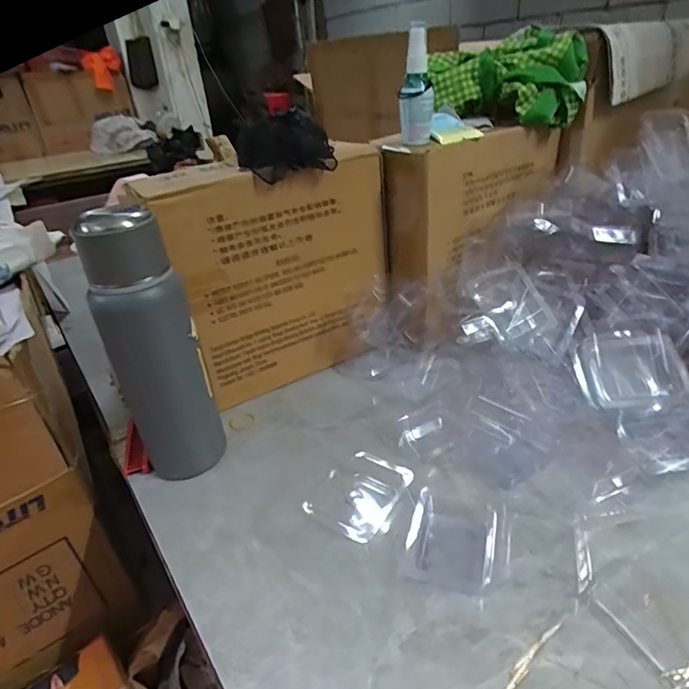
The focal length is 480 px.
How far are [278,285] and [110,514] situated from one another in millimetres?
725

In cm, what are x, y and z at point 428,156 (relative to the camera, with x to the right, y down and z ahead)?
(9.4, -20.9, 53.0)

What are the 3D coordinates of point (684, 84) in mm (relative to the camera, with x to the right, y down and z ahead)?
(516, -396, 724)

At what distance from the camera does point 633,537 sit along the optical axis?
1.324ft

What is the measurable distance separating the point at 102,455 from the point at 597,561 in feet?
3.138

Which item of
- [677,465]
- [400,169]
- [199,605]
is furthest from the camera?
[400,169]

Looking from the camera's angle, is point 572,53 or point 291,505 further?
point 572,53

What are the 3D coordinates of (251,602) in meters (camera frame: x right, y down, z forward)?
(-0.076, 0.211, 0.388)

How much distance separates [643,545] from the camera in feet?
1.306

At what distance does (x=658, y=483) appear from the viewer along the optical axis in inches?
17.59

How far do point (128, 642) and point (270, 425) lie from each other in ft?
1.426

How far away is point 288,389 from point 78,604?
394mm

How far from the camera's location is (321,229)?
567mm

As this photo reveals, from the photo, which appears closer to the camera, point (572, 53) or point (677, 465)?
point (677, 465)

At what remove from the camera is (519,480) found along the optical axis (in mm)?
463

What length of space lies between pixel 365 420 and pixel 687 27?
751 mm

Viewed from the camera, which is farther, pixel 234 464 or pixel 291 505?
pixel 234 464

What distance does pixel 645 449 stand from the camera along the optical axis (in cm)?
46.7

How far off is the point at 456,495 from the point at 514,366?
0.589 feet

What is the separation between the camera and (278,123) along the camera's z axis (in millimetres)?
496

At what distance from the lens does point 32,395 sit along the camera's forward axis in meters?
0.500

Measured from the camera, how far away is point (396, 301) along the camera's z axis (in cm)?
57.8

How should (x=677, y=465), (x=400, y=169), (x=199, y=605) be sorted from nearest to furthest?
(x=199, y=605), (x=677, y=465), (x=400, y=169)
